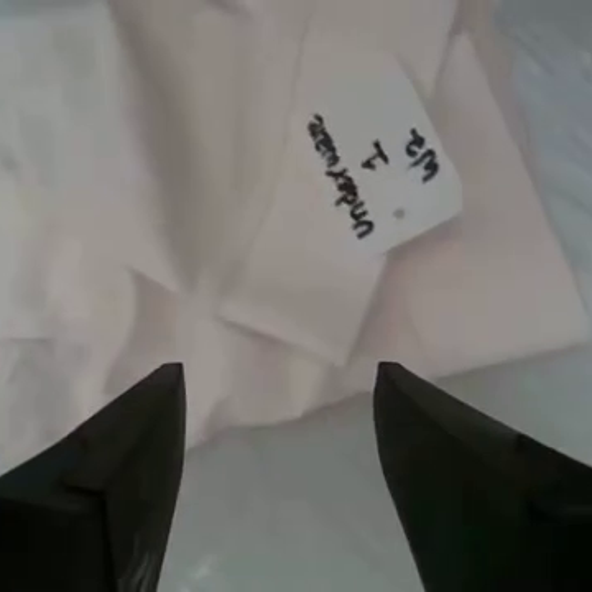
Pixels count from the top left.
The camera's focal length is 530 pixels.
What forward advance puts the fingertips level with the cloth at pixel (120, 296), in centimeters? Approximately 8.4 cm
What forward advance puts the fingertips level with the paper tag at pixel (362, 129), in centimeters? Approximately 6.8 cm
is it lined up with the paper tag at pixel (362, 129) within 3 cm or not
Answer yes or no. No
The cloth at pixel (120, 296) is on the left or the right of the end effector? Left
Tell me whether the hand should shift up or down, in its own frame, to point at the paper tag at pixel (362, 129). Up
